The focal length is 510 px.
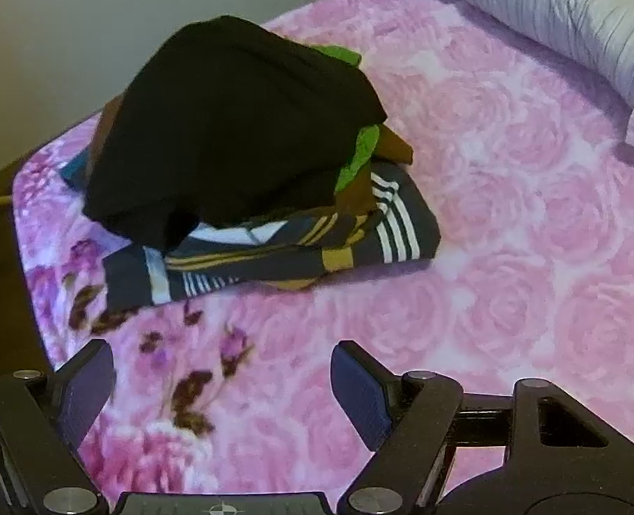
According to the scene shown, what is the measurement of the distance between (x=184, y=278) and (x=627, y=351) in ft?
1.512

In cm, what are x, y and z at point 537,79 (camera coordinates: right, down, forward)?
(32.2, -23.8, 65.5)

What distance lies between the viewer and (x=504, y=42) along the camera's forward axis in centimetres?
70.7

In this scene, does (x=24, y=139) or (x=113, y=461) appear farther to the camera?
(x=24, y=139)

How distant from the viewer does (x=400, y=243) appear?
50.0 centimetres

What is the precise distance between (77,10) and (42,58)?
0.199 m

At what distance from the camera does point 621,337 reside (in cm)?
44.1

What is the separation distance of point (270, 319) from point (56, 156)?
49.3 centimetres

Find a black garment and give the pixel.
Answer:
(231, 128)

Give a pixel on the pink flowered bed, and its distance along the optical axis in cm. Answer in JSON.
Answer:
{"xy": [572, 302], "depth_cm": 46.9}

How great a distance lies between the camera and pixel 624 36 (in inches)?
21.58

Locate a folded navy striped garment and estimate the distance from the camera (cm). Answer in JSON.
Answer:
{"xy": [294, 253], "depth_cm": 51.3}

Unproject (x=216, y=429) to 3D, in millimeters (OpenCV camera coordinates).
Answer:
(-83, 152, 430)

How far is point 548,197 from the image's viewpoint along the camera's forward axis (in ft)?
1.784

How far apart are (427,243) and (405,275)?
0.123 ft

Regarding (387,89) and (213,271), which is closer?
(213,271)

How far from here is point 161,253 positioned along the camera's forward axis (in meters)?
0.552

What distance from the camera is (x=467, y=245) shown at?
51.8 centimetres

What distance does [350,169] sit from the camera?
0.539 meters

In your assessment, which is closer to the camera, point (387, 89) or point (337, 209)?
point (337, 209)
